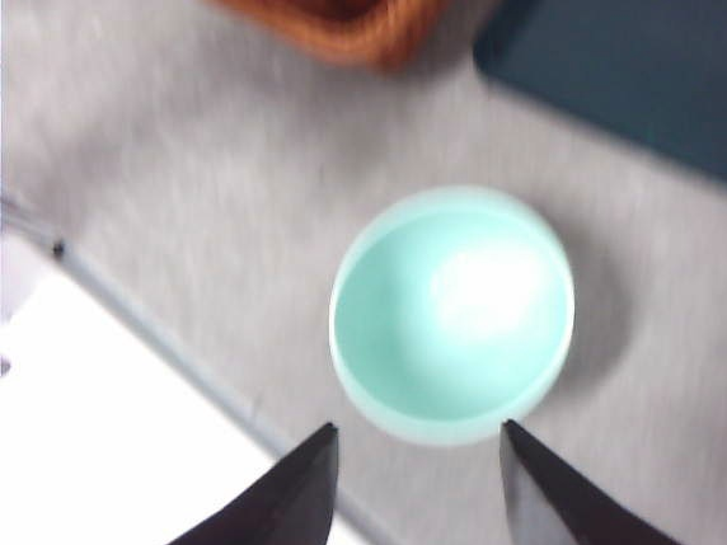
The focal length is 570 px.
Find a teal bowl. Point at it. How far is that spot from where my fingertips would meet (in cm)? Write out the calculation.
Where the fingertips would meet: pixel (421, 440), depth: about 12.3 cm
Teal bowl: pixel (451, 311), depth: about 32.8 cm
Ahead = object depth - fingertip depth = 32.8 - 12.3 = 20.5 cm
Right of the fingertips: about 1.9 cm
Down from the fingertips: about -2.5 cm
Distance = sqrt(ahead^2 + right^2 + down^2) = sqrt(20.5^2 + 1.9^2 + (-2.5)^2) = 20.7 cm
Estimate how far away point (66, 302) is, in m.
0.433
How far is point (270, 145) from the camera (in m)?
0.405
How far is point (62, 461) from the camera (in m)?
0.396
